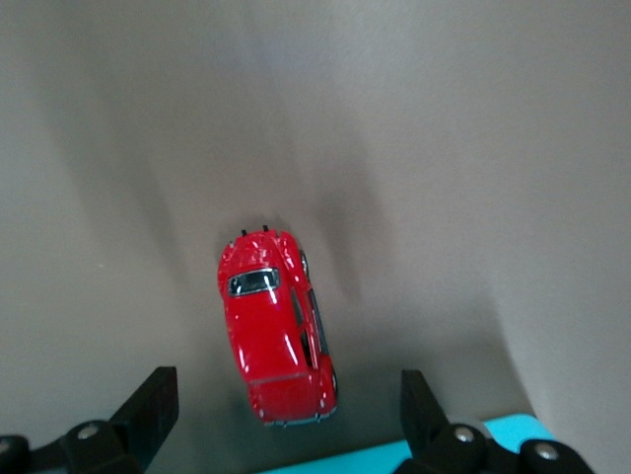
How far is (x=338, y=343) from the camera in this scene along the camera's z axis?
0.20 m

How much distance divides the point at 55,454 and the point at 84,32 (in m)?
0.17

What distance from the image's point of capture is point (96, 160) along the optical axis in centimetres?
18.6

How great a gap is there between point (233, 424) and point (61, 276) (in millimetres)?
121

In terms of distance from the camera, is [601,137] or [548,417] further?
[548,417]

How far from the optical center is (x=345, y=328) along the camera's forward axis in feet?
0.64

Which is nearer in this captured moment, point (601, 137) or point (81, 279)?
point (601, 137)

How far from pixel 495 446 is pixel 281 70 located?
0.16 m

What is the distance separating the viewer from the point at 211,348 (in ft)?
0.66

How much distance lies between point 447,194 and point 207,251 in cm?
12.0

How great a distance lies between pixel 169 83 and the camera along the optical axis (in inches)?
6.96

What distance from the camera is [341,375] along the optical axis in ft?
0.66

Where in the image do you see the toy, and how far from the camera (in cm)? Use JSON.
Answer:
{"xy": [276, 326], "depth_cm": 17.5}

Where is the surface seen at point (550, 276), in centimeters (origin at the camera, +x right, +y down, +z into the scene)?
(11.2, 1.9, 18.3)

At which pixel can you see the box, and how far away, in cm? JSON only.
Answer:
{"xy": [517, 429], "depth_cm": 19.2}

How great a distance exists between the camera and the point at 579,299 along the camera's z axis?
184mm

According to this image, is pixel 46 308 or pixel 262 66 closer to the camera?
pixel 262 66

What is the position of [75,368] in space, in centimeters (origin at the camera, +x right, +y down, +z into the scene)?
(-13.3, 7.2, 20.8)

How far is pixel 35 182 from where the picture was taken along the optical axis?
0.621 feet
